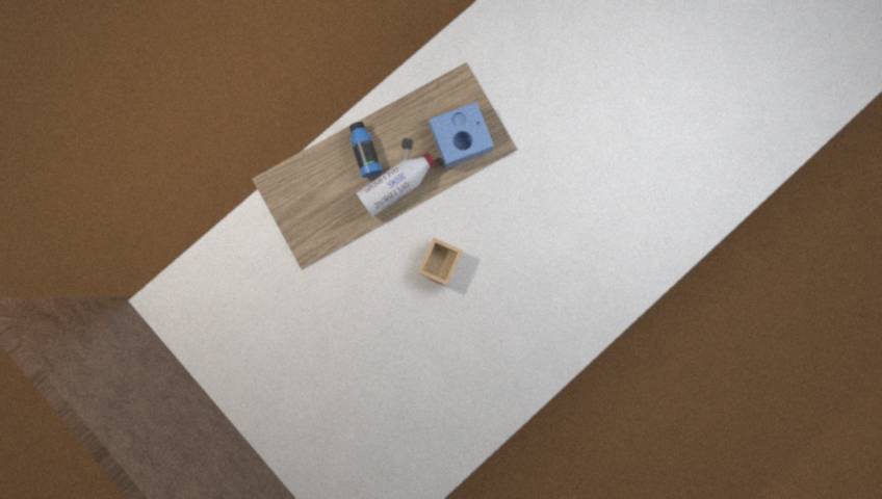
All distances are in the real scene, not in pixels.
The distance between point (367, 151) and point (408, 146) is 9 cm.
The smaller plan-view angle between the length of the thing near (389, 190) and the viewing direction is 52 deg.
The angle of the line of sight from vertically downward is 5 deg.
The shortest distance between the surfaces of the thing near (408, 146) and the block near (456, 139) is 4 cm.
